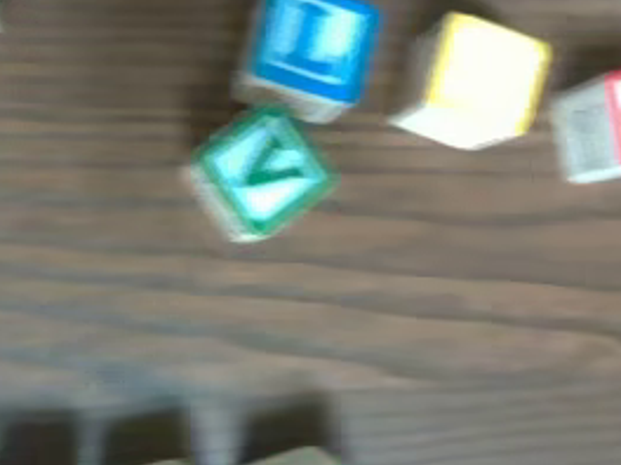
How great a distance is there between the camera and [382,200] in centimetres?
25.8

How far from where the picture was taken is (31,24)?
23.1 cm

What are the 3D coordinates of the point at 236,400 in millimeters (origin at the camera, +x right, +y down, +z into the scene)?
(-24, 54, 242)

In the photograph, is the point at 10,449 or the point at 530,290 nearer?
the point at 10,449

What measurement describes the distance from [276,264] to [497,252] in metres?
0.08

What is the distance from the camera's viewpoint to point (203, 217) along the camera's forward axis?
0.794 ft

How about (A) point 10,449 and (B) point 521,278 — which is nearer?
(A) point 10,449

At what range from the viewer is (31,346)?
8.88 inches

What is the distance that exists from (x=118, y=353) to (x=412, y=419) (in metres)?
0.10

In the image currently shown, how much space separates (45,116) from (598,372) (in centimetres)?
20.3

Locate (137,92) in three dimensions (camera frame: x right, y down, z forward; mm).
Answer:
(-55, -44, 238)

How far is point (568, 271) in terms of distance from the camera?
274mm

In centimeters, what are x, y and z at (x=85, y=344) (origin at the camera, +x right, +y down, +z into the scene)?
(-7.0, 3.5, 23.0)

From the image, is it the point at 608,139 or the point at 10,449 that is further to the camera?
the point at 608,139

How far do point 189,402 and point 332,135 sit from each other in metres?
0.10

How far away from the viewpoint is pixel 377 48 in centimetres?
26.0

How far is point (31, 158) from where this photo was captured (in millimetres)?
229

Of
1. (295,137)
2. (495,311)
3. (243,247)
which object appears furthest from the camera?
(495,311)

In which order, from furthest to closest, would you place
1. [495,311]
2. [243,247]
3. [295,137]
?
[495,311] > [243,247] > [295,137]

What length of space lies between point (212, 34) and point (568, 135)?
12.3cm

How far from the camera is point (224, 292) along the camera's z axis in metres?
0.24

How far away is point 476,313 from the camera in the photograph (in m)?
0.27

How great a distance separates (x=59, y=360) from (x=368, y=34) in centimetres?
13.4
